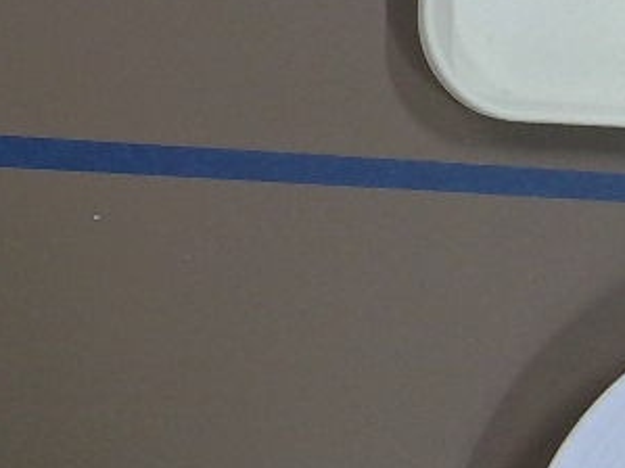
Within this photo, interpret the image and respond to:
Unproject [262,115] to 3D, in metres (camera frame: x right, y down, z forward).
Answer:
(-0.016, -0.039, 0.319)

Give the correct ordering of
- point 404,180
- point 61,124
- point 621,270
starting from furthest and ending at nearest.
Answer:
point 621,270 > point 404,180 > point 61,124

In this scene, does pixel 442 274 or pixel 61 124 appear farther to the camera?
pixel 442 274

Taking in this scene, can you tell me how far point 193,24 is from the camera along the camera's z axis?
313 mm

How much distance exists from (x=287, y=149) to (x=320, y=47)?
36mm

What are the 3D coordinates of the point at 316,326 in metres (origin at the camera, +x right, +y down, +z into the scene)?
(0.001, 0.031, 0.323)

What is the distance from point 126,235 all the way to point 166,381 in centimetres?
4.8

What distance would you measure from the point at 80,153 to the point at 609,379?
0.648ft

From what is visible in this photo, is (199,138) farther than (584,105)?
No

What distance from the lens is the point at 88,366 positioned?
30.2 centimetres

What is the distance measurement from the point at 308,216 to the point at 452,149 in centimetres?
5.6

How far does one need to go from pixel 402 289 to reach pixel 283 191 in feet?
0.172

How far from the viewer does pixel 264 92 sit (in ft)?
1.046

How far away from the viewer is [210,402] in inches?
12.31

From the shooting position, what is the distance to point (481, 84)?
0.332 m

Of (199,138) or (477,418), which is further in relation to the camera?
(477,418)

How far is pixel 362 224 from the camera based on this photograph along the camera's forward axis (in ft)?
1.074

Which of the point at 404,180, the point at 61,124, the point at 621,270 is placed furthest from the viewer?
the point at 621,270

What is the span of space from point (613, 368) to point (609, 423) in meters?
0.028

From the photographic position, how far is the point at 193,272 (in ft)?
1.023

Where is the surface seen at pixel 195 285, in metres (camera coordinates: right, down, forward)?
(-0.038, 0.017, 0.312)

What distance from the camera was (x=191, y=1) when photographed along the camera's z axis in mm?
313

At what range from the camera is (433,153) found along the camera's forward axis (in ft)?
1.098
